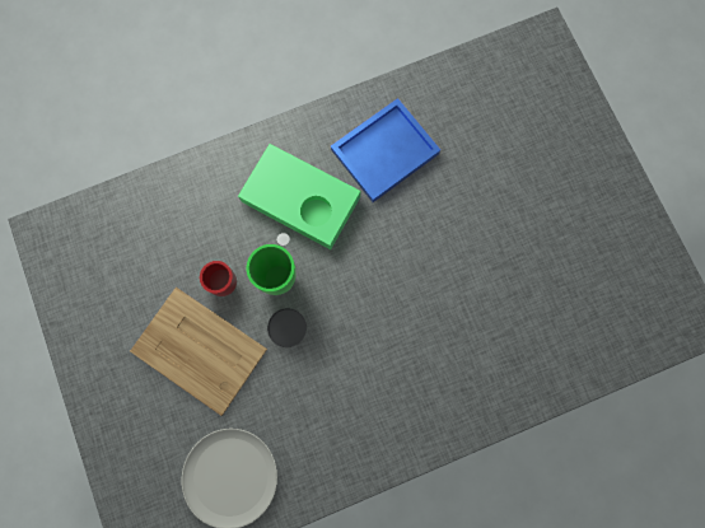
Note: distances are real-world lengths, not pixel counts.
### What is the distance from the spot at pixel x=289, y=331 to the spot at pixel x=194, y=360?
About 15.5 centimetres

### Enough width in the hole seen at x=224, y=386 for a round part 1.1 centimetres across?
Yes

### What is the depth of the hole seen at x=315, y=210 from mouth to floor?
About 2.4 centimetres

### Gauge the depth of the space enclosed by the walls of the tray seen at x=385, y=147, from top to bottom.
About 1.3 centimetres

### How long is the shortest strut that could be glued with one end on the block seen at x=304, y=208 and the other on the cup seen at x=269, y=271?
About 5.2 centimetres

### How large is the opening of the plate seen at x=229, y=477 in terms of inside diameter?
About 14.0 centimetres

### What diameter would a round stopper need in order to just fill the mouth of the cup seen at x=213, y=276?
About 4.2 centimetres

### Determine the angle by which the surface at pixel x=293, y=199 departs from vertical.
About 90°

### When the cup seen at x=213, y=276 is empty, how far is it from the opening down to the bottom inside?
About 4.7 centimetres

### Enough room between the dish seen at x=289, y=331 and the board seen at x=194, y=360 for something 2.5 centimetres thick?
No

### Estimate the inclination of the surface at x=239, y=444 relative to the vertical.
About 88°

